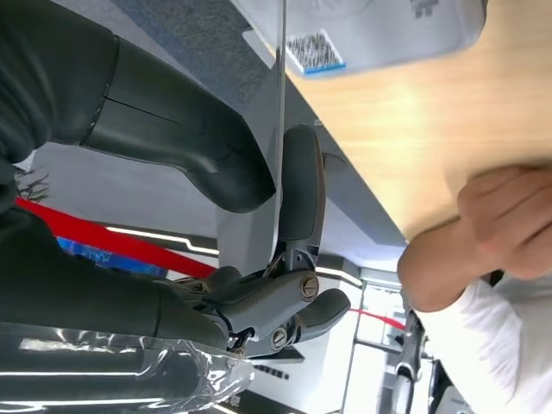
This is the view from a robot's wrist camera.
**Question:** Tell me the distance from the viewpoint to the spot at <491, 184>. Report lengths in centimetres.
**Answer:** Maybe 29.3 cm.

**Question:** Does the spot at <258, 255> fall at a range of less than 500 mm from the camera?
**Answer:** no

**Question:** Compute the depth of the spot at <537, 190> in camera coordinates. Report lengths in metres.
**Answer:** 0.267 m, roughly.

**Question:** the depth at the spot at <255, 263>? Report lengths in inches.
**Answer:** Depth: 42.3 in.

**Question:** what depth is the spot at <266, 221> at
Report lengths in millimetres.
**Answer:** Estimated at 1137 mm.

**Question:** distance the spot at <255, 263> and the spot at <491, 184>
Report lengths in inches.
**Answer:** Close to 32.8 in.

